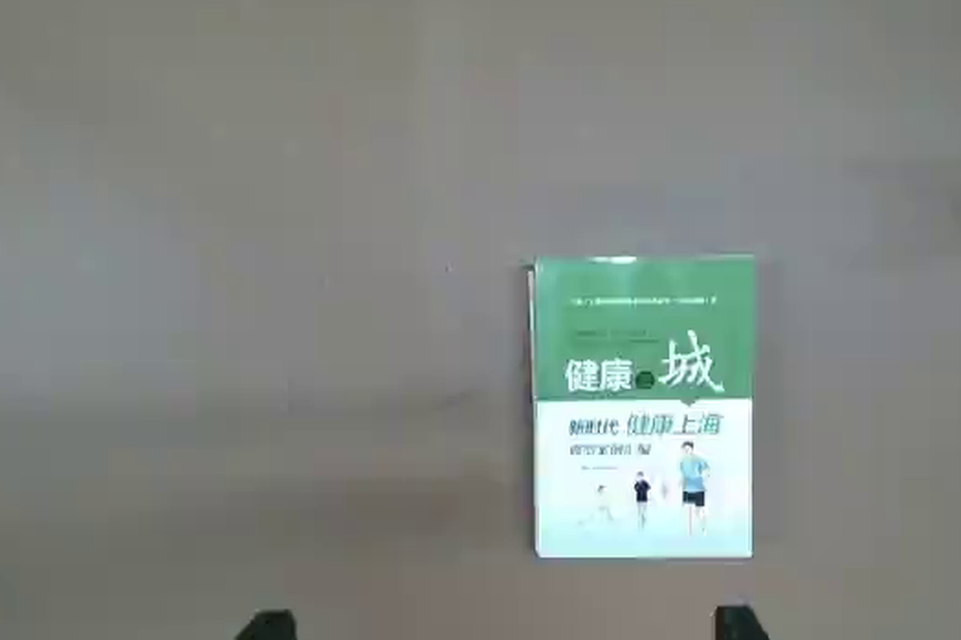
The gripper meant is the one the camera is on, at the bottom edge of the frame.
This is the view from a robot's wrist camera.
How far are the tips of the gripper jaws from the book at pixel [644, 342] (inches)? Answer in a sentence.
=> The book at pixel [644, 342] is located 16.6 in from the end effector's fingertips.
